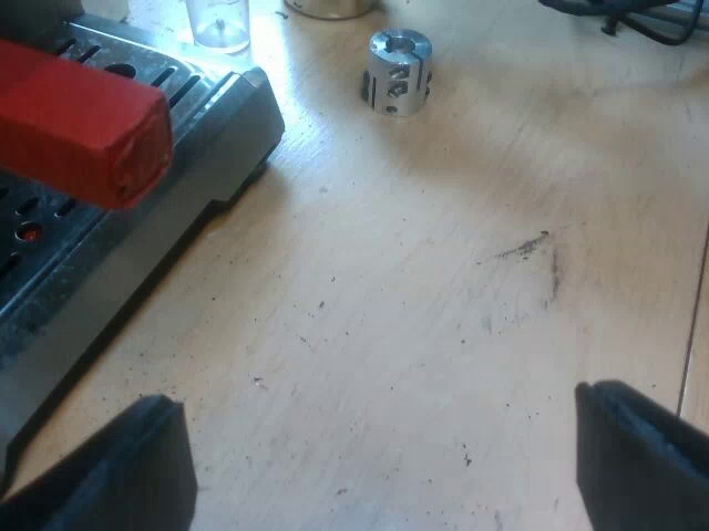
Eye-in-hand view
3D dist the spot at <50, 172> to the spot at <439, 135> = 0.33 m
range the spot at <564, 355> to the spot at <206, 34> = 0.33 m
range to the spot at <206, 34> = 0.47 m
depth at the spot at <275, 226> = 0.37 m
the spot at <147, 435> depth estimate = 0.10 m
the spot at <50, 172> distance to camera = 0.13 m
